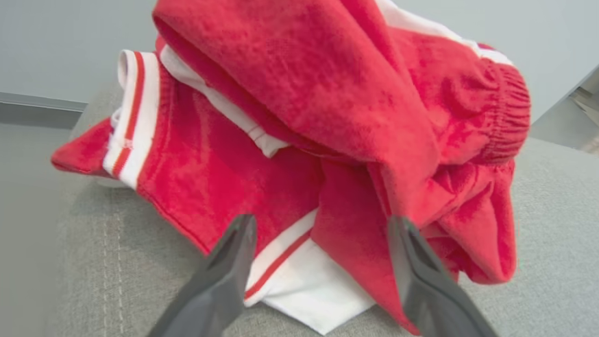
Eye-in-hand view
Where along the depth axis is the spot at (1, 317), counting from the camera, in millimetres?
348mm
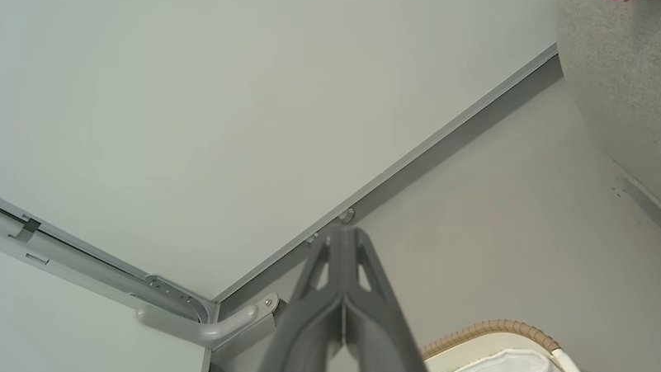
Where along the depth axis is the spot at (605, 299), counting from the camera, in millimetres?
423mm
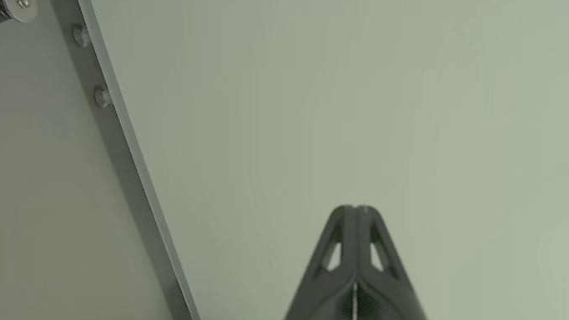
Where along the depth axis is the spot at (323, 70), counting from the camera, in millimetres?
565mm
